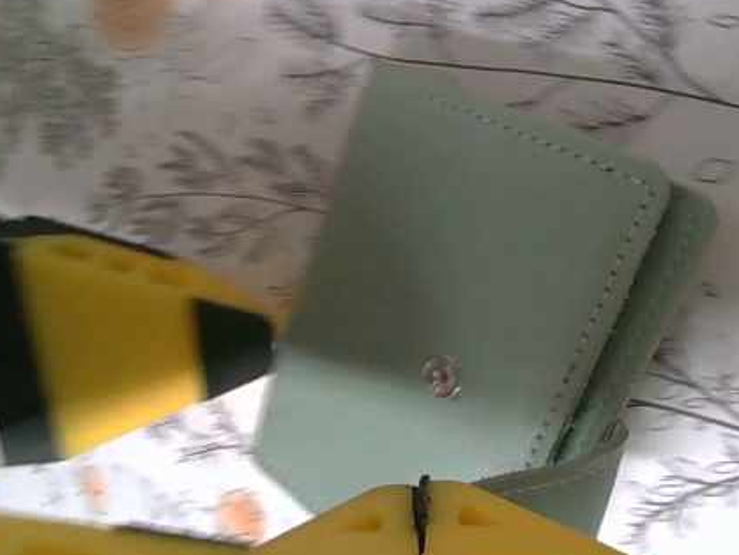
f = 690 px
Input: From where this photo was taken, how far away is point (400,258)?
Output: about 14.3 centimetres
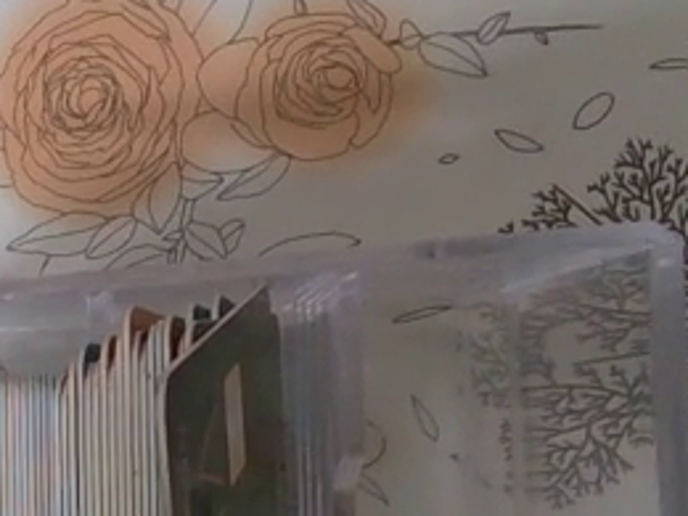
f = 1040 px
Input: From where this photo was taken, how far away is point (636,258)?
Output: about 17.1 centimetres
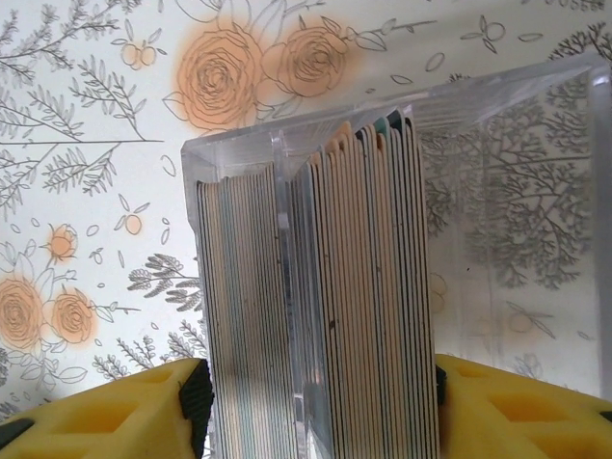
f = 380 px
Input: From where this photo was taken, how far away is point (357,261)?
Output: about 7.5 centimetres
